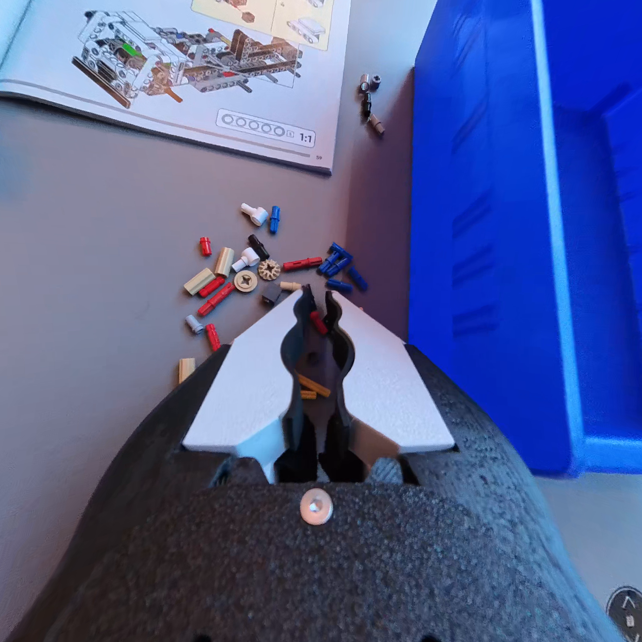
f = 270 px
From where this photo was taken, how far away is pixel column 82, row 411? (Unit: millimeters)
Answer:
131 millimeters.
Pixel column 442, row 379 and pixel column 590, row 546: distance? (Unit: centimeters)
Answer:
I get 19.5 centimeters.
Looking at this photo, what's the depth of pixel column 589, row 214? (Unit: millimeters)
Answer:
About 215 millimeters.
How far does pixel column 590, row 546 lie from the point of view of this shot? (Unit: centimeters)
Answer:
The camera is 16.5 centimeters from pixel column 590, row 546.
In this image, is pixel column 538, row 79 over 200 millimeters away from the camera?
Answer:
no
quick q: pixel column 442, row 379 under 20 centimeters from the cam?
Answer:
yes
